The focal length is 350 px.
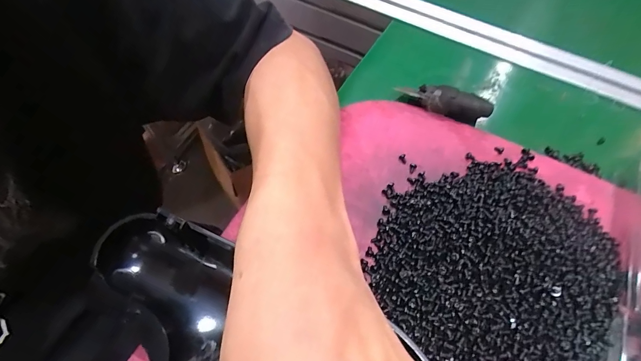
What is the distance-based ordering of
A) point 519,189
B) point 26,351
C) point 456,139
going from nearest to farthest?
point 519,189 → point 456,139 → point 26,351

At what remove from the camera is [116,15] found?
210 millimetres

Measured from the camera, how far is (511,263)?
7.81 inches

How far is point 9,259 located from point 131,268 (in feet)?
0.411

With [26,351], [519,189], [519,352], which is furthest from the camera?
[26,351]

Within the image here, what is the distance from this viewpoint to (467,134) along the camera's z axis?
266mm

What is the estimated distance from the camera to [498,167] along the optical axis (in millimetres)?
246

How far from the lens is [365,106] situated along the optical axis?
277mm

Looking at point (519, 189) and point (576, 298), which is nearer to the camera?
point (576, 298)

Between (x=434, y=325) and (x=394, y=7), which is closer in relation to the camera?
(x=434, y=325)

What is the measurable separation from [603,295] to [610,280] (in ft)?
0.042

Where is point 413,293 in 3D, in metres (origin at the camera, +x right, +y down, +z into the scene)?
(0.052, 0.063, 0.197)

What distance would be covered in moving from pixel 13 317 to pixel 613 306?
16.76 inches

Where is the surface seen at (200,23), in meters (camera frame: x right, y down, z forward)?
(-0.082, -0.107, 0.240)

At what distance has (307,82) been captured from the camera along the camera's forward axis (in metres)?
0.225

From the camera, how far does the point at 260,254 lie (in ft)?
0.442

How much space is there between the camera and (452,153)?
10.01 inches

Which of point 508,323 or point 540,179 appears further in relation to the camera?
point 540,179

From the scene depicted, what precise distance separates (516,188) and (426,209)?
63 mm

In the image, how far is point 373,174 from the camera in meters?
0.248

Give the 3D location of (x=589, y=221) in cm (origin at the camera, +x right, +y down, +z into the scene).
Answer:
(17.4, 2.7, 22.8)

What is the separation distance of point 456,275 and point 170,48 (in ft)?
0.756

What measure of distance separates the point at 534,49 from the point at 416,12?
11.6 cm
